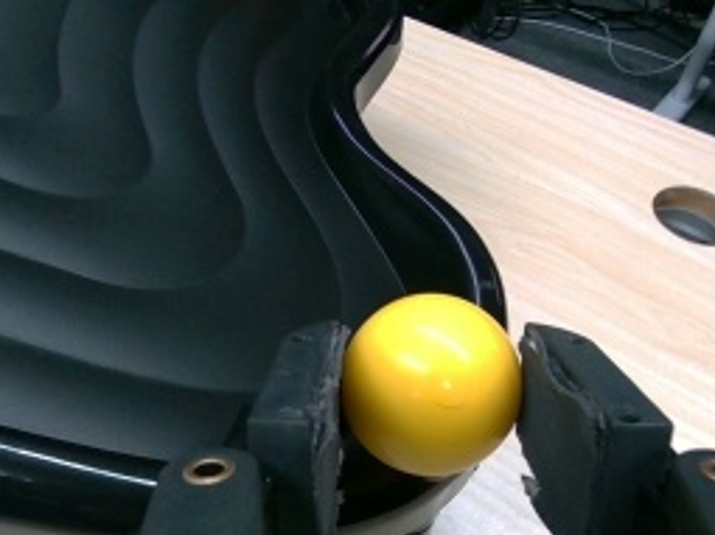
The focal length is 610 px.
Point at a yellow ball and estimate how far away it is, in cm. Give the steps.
Location: (433, 382)
Opposite edges: (431, 292), (431, 477)
Span in the image = 477 - 292 = 185 px
Real span ≈ 3.0 cm
Depth = focal length * real span / span in the image = 610 * 3.0 / 185 = 9.9 cm
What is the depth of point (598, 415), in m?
0.077
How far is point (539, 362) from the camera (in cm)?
9.4
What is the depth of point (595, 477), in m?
0.076
